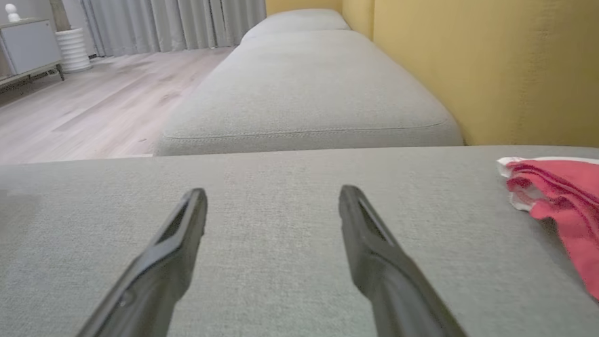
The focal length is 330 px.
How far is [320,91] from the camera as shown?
65.2 cm

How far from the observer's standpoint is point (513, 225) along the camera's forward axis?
10.44 inches

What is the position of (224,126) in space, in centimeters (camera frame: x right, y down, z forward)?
(-13.2, -7.5, 58.3)

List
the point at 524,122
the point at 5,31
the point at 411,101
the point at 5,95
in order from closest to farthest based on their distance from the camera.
the point at 524,122 < the point at 411,101 < the point at 5,31 < the point at 5,95

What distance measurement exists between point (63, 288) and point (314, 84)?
568mm

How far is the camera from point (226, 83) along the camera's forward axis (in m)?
0.75

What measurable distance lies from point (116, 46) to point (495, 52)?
3.92m

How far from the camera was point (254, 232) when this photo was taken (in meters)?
0.26

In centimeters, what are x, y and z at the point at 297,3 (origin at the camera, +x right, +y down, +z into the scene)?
(-2.0, -131.7, 267.1)

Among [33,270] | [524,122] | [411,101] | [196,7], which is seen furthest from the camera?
[196,7]

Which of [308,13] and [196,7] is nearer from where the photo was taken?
[308,13]

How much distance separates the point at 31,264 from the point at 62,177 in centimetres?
16.4

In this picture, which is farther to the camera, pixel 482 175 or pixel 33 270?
pixel 482 175

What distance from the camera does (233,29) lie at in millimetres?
3450

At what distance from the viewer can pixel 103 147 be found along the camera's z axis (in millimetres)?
1373

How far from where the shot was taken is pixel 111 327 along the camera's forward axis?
59 millimetres

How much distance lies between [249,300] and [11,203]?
0.968 feet

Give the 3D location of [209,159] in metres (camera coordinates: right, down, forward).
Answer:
(-0.112, -0.012, 0.407)

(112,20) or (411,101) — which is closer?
(411,101)

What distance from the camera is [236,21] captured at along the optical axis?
3.42 meters

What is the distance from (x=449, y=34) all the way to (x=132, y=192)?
65.8cm

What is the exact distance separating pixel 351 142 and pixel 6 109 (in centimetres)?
246.7

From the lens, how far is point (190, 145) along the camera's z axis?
0.57m
